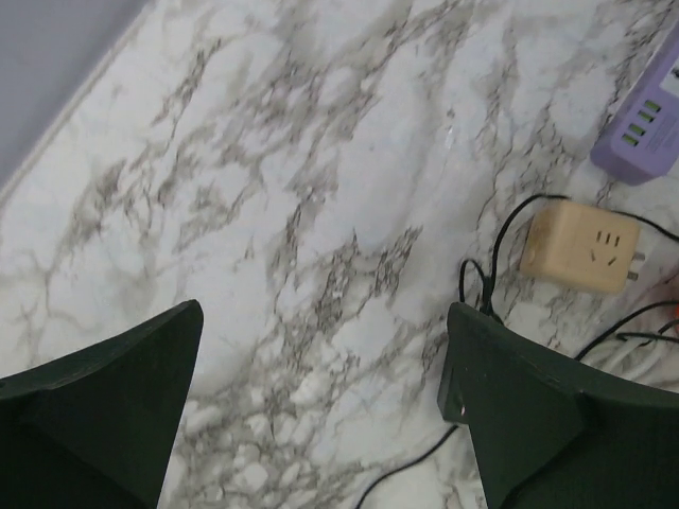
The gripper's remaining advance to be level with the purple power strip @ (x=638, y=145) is 0.189 m.
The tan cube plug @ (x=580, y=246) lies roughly 0.226 m from the fingertips.
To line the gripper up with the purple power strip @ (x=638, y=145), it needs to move 0.234 m right.
